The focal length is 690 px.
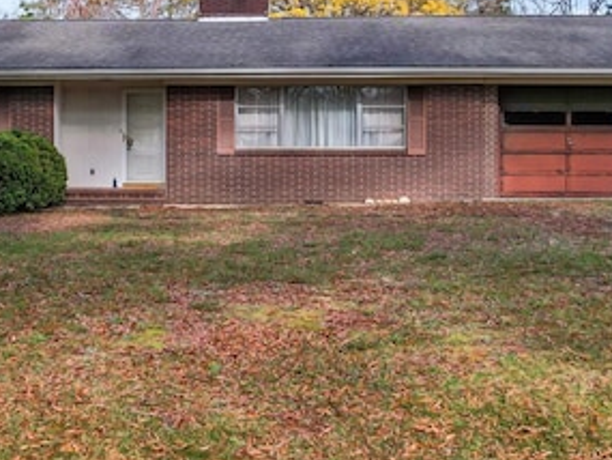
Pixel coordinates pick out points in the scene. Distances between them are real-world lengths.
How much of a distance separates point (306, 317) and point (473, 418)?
1794 millimetres

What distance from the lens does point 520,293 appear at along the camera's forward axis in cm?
577

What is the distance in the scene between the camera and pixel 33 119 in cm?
1220

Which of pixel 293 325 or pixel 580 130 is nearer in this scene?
pixel 293 325

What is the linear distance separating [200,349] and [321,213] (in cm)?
693

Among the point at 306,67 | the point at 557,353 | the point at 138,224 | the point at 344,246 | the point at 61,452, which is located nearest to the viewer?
the point at 61,452

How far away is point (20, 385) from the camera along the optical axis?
3.62m

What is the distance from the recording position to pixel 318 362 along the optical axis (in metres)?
4.09

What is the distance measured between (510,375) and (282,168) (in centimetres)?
892

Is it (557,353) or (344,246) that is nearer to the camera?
(557,353)

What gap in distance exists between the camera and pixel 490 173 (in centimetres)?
1298

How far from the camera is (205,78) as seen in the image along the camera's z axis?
39.0 feet

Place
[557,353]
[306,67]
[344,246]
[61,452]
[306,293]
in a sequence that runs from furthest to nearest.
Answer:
[306,67] → [344,246] → [306,293] → [557,353] → [61,452]

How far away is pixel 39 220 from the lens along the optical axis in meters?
10.1

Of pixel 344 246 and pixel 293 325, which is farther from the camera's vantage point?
pixel 344 246

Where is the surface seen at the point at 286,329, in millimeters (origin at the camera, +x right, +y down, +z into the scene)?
(-147, 647, 4703)

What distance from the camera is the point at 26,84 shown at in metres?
12.0

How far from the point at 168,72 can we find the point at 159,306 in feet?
24.0

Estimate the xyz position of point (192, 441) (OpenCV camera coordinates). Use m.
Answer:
(-0.51, 0.91, 3.11)

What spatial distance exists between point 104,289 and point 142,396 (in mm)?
2414

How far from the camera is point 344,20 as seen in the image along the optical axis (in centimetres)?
1482

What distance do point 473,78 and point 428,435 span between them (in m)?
10.1

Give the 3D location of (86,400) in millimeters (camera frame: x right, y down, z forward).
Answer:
(-1102, 844, 3459)
